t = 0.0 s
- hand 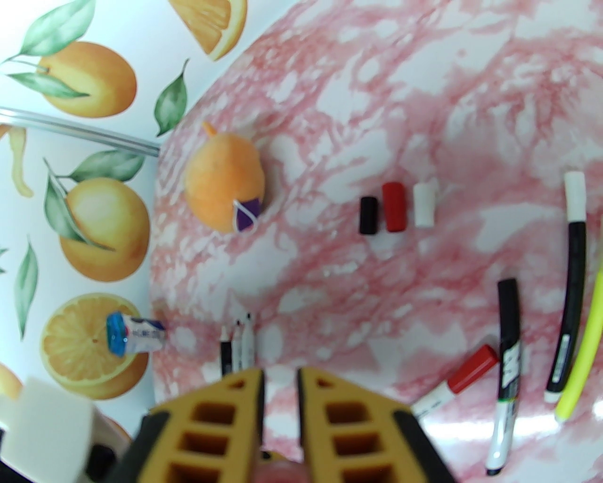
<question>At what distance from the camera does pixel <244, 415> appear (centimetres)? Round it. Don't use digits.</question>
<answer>six centimetres</answer>
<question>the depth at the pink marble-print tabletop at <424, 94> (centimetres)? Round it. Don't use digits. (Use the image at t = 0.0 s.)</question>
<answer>twenty-three centimetres</answer>
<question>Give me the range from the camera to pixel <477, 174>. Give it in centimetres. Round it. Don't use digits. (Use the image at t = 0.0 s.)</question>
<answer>nineteen centimetres</answer>
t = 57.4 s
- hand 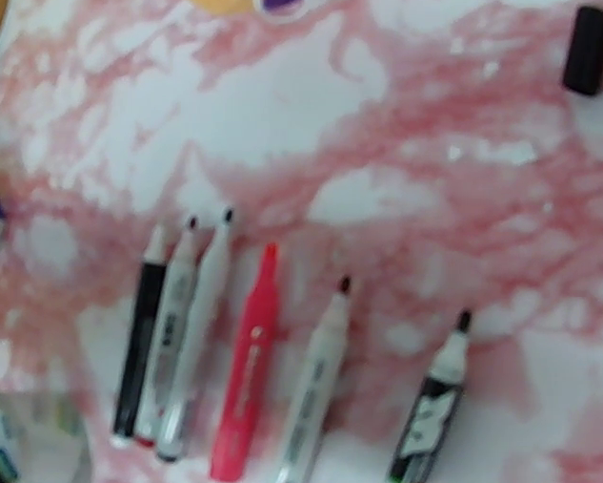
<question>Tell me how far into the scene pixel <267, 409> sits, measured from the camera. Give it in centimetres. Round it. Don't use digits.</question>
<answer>twenty-nine centimetres</answer>
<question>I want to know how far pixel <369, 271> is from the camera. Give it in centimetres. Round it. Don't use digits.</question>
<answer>twenty-seven centimetres</answer>
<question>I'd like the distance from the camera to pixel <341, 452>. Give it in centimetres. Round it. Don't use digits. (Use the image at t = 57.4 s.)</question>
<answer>twenty-six centimetres</answer>
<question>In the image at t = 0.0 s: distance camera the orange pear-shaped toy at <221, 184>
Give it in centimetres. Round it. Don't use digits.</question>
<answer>thirty-one centimetres</answer>
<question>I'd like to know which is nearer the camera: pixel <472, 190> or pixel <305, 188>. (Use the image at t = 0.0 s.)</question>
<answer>pixel <472, 190></answer>
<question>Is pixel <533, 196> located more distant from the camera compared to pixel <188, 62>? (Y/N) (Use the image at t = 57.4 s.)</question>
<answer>N</answer>
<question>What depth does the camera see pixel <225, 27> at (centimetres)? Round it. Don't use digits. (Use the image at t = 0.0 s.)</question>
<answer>forty-eight centimetres</answer>
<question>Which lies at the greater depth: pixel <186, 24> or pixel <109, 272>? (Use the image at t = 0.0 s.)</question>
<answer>pixel <109, 272></answer>
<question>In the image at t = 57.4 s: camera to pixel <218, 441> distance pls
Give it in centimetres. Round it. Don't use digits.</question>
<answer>twenty-nine centimetres</answer>
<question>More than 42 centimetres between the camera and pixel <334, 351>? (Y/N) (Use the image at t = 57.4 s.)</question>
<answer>N</answer>
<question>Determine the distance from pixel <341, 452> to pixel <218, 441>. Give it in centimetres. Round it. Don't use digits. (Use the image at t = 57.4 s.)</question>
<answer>six centimetres</answer>
